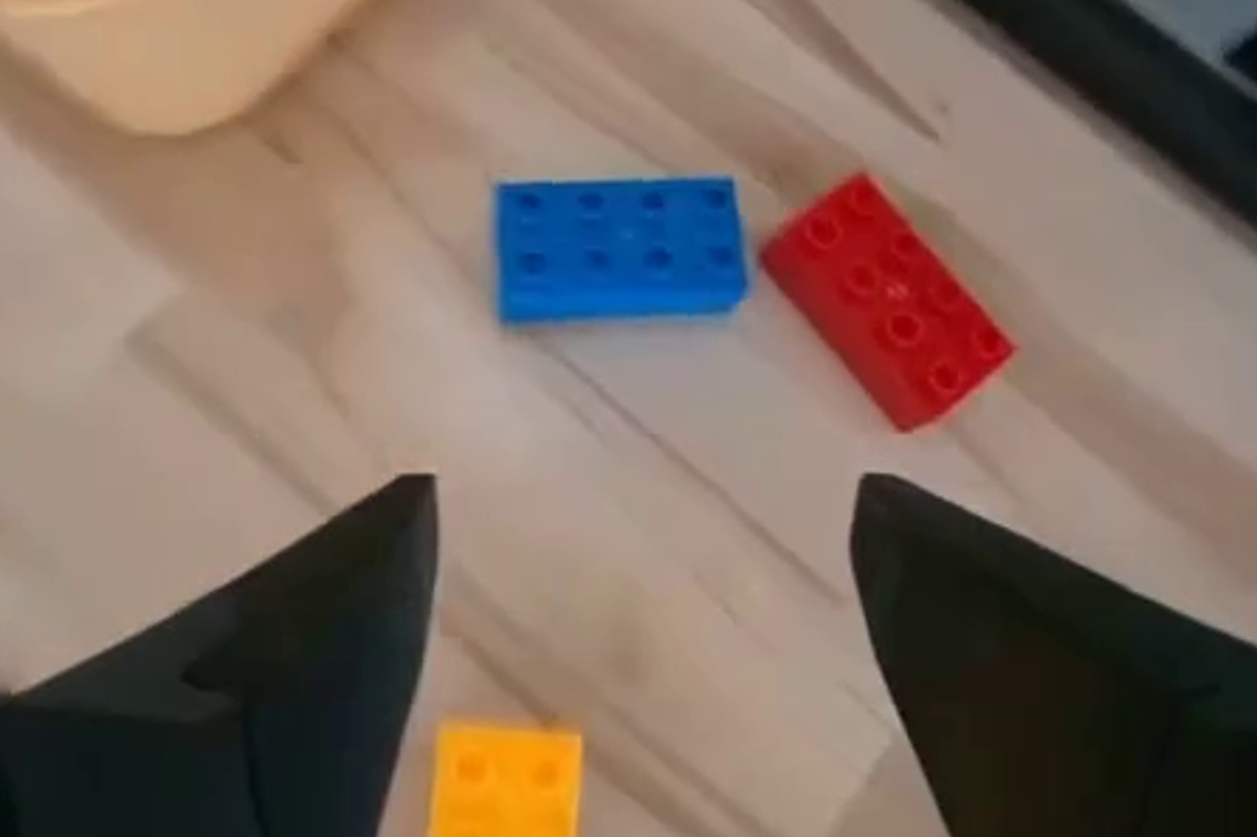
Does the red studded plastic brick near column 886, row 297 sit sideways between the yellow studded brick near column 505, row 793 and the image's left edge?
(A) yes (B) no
(B) no
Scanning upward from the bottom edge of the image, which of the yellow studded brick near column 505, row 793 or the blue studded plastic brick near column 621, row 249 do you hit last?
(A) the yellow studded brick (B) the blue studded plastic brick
(B) the blue studded plastic brick
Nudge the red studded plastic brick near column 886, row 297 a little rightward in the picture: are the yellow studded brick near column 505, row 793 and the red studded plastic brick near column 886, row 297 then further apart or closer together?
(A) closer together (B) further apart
(B) further apart
